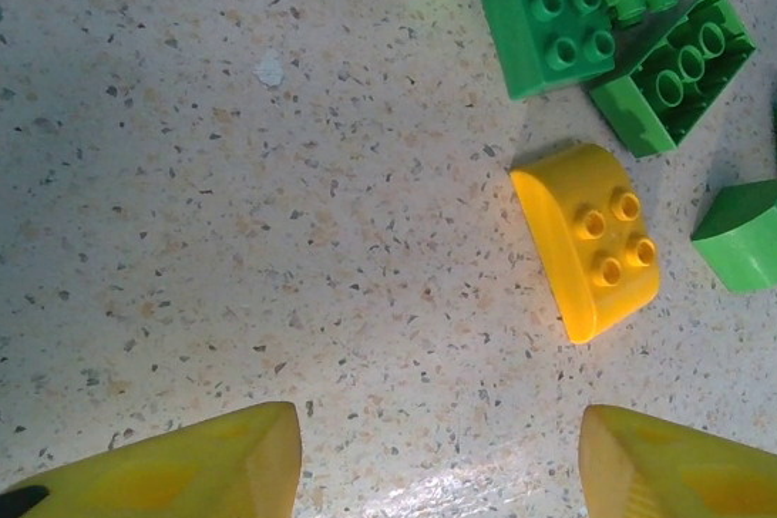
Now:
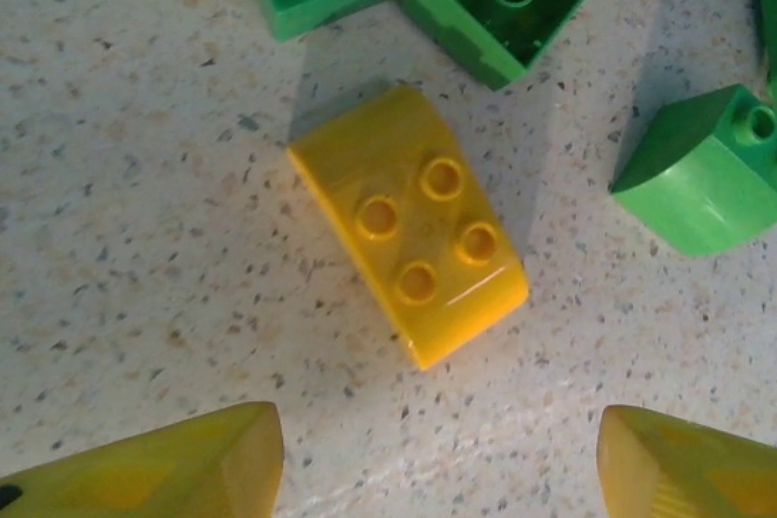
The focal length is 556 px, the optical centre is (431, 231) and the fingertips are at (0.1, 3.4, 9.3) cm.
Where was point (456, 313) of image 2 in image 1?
[622, 298]
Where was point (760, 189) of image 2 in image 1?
out of view
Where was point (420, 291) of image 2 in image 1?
[609, 278]
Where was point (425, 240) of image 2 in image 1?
[611, 245]
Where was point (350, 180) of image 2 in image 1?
[573, 196]
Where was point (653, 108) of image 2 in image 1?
[717, 188]
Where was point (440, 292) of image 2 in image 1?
[622, 280]
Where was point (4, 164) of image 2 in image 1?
[341, 149]
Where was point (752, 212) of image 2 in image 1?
out of view
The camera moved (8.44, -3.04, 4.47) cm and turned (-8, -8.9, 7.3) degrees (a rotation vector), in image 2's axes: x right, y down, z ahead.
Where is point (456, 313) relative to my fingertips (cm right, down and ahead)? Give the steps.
Match in image 1: (622, 298)
Lens distortion: small
With the camera's turn undone = (622, 298) rotated by (8, 8.9, -7.3) degrees = (726, 190)
Shift in x = 726 - 456 = 270 px
Pixels from centre = 726 - 431 = 295 px
Depth = (focal length * move right - pixels from centre * move ahead) / shift = (556 * 8.44 - 295 * 4.47) / 270 = (4692.64 - 1318.65) / 270 = 3373.99 / 270 = 12.5 cm
Right of the camera = (x - centre x) * depth / focal length = (456 - 431) * 12.5 / 556 = 0.6 cm
Down from the camera = (y - centre y) * depth / focal length = (313 - 231) * 12.5 / 556 = 1.8 cm
Offset = (right, down, depth) - fingertips = (0.6, 1.8, 12.5) - (0.1, 3.4, 9.3) = (0.5, -1.6, 3.2) cm
Is that point where the fingertips would close? no
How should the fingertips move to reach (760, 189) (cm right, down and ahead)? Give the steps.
Match in image 1: out of view, so can't triangulate
Estimated depth ~ 13.6 cm
Right of the camera ~ 8.2 cm
Down from the camera ~ -1.0 cm
Offset = (right, down, depth) - fingertips = (8.2, -1.0, 13.6) - (0.1, 3.4, 9.3) = (8.1, -4.4, 4.3) cm
Is that point where the fingertips would close? no
